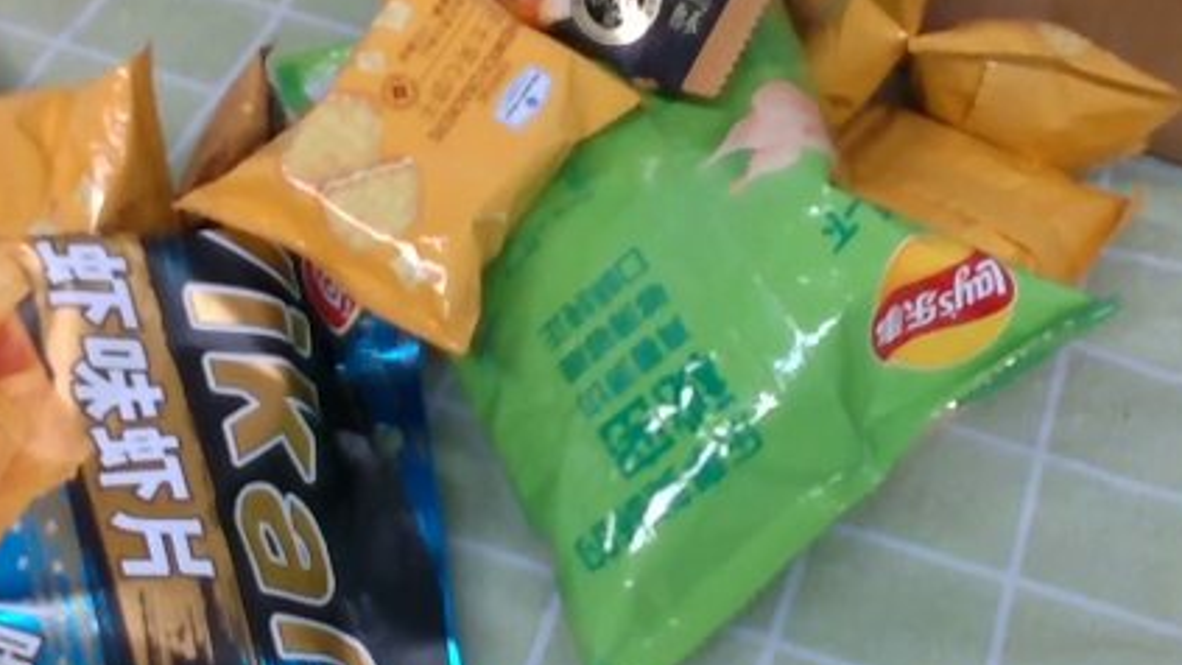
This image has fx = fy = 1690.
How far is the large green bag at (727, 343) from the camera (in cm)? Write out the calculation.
True span: about 9.9 cm
Edge pixels: (573, 157), (858, 502)
Span in pixels = sqrt((858 - 573)^2 + (502 - 157)^2) = 447 px
Distance from the camera = focal length * true span / span in pixels = 1690 * 9.9 / 447 = 37.4 cm
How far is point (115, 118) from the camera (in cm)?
37.2
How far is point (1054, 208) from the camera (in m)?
0.439
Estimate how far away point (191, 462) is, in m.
0.352
